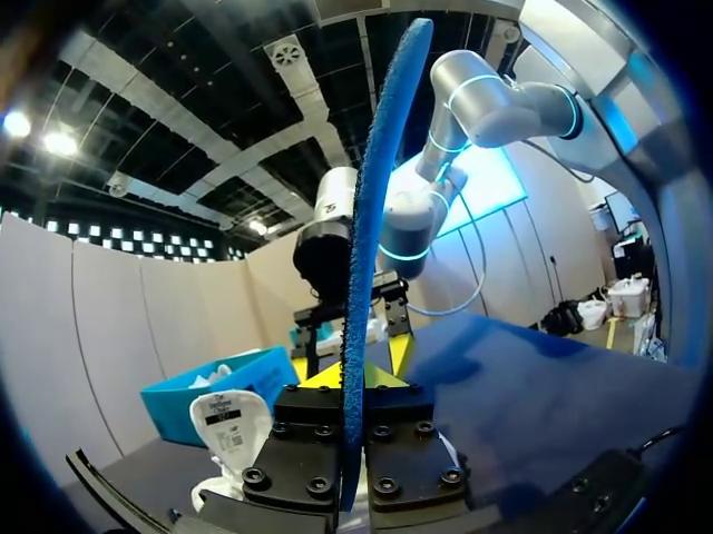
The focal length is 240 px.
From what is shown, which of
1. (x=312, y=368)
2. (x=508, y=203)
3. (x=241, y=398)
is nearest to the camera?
(x=241, y=398)

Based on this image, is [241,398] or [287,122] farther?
[287,122]

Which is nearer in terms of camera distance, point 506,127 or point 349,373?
point 349,373

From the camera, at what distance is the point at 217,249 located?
6.04 m

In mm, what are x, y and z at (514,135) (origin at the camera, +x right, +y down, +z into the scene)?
(266, -229, 274)

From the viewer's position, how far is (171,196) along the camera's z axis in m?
4.08

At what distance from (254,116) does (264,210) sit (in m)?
3.23

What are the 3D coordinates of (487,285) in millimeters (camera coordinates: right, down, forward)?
(1227, 117, 1926)

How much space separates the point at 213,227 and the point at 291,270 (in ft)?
17.32

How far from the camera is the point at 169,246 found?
4.60 m

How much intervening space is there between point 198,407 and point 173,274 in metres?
2.41

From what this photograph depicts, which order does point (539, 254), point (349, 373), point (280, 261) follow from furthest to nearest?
point (280, 261)
point (539, 254)
point (349, 373)

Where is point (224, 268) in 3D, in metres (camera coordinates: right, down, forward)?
(-1.502, -0.046, 2.443)

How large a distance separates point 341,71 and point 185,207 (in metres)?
4.77

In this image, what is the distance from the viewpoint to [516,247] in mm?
1843

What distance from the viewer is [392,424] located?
6.5 cm

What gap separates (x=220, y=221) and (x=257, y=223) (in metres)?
1.20

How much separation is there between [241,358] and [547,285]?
98.66 inches

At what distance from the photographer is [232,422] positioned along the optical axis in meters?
0.15

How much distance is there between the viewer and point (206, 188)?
4517mm

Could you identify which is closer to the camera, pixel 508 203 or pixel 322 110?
pixel 508 203

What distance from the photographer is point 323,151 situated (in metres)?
4.99

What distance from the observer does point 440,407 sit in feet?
1.02
